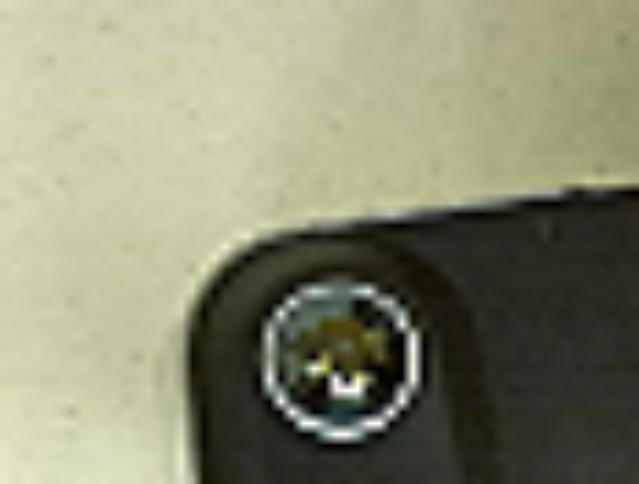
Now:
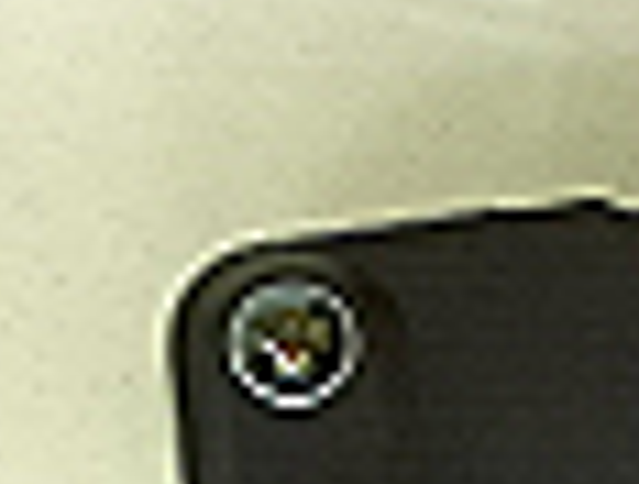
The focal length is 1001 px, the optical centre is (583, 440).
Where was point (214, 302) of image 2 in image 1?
[242, 305]
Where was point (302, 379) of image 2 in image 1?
[356, 403]
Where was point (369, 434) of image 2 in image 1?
[431, 465]
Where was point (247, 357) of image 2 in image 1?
[283, 374]
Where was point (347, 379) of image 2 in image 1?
[409, 401]
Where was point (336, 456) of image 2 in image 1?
out of view
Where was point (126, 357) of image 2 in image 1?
[120, 338]
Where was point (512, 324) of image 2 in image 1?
[603, 328]
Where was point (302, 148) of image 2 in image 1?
[320, 98]
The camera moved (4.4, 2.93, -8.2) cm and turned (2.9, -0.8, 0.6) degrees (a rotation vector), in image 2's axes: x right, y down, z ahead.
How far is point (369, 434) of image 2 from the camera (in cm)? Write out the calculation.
Match in image 1: (431, 465)
Lens distortion: small
With the camera's turn undone = (431, 465) rotated by (-2.9, 0.8, -0.6) degrees = (445, 517)
Shift in y = 517 − 434 = 83 px
Pixels from centre = 517 − 440 = 77 px
Depth = (focal length × move down − pixels from centre × move ahead) / shift = (1001 × 2.93 − 77 × (-8.2)) / 83 = (2932.93 − (-631.4)) / 83 = 3564.33 / 83 = 42.9 cm
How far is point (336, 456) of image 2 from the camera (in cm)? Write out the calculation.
Match in image 1: out of view, so can't triangulate
Depth ≈ 42.5 cm
